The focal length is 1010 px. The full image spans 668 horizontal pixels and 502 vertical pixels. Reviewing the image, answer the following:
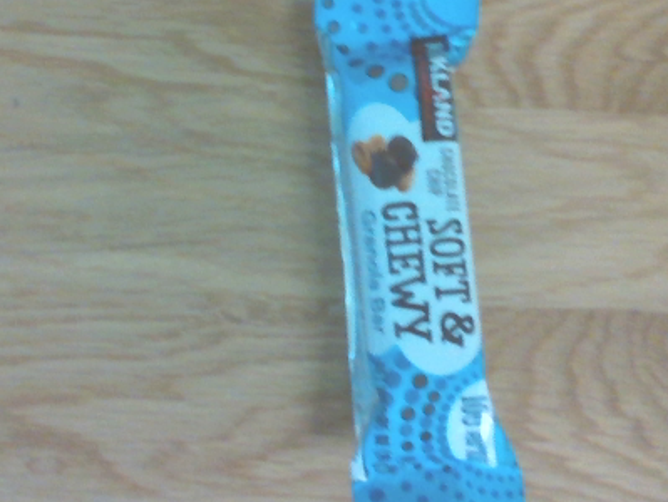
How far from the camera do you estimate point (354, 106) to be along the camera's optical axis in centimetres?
24.3

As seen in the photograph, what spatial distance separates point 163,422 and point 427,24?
117mm

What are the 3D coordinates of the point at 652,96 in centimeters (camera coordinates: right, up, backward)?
(8.2, 4.0, -26.9)

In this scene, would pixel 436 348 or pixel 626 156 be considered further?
pixel 626 156

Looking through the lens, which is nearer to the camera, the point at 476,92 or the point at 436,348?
the point at 436,348

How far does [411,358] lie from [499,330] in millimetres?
35

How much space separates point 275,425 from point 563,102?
11.1cm

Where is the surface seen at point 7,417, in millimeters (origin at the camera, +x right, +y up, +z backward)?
(-80, -41, -246)

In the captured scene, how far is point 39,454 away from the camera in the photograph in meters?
0.25

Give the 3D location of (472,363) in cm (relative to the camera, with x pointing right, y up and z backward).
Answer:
(3.2, -2.6, -23.8)

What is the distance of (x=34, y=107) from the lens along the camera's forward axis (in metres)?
0.25

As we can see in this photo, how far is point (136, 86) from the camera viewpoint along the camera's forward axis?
25.4 cm

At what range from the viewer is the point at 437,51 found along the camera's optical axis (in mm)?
246

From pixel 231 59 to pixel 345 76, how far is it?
0.105ft

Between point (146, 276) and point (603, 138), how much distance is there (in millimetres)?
122

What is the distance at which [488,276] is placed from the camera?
26.2 cm

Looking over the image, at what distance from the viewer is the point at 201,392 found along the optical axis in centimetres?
25.1

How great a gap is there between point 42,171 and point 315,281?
74mm

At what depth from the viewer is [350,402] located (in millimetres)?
256

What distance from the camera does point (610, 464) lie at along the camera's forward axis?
263 millimetres
